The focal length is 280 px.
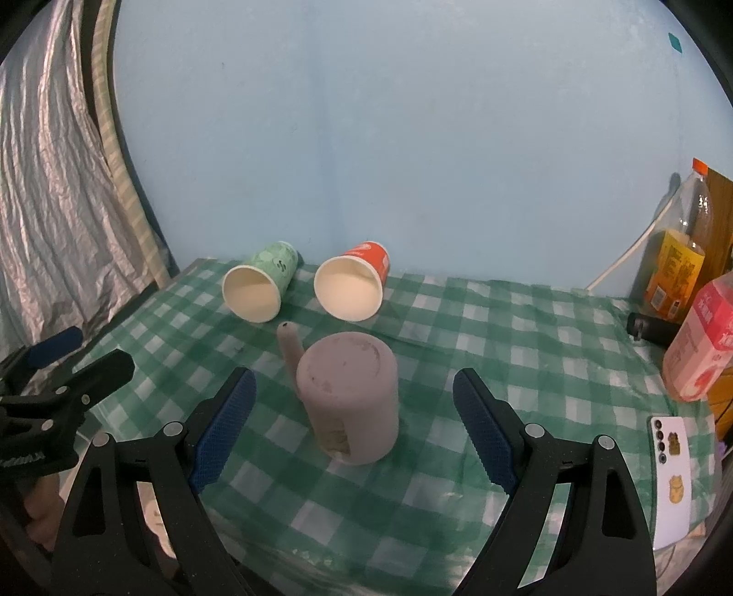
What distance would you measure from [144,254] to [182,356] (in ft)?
1.27

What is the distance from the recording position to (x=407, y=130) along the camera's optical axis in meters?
0.32

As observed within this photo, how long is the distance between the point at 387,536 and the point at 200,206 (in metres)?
0.62

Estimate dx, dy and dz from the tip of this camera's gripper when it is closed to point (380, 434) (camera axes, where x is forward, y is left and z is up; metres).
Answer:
(0.058, -0.017, -0.061)

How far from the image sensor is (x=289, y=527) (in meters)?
0.16

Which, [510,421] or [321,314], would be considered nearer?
[510,421]

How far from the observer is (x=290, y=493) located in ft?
0.62

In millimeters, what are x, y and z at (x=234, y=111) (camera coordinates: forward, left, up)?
(363, 200, 309)

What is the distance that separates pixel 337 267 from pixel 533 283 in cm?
30.2

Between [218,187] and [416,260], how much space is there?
1.268ft

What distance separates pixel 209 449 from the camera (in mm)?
67

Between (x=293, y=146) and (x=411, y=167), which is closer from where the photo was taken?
(x=411, y=167)

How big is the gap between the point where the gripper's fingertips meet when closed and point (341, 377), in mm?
47

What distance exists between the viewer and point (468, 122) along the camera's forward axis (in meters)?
0.28

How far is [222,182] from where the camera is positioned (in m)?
0.46

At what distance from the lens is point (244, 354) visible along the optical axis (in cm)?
32.9

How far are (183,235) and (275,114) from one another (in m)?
0.39

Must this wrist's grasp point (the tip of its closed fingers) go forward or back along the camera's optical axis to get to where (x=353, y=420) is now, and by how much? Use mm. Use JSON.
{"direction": "forward", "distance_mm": 36}

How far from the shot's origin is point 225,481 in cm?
19.7

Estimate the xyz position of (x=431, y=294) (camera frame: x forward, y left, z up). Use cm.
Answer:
(39.2, -10.7, 0.6)

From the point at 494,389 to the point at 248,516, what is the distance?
0.848 ft

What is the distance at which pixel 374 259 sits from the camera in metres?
0.36

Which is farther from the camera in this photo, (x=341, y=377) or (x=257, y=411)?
(x=257, y=411)

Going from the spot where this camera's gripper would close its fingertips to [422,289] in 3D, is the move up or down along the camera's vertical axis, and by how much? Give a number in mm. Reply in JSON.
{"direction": "up", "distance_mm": 50}

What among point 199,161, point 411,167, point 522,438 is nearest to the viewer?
point 522,438

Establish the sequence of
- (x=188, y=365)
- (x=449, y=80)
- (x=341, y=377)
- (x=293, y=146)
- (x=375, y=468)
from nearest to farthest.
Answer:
(x=341, y=377), (x=375, y=468), (x=449, y=80), (x=188, y=365), (x=293, y=146)

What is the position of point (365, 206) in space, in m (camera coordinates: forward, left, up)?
(0.405, -0.014, 0.137)
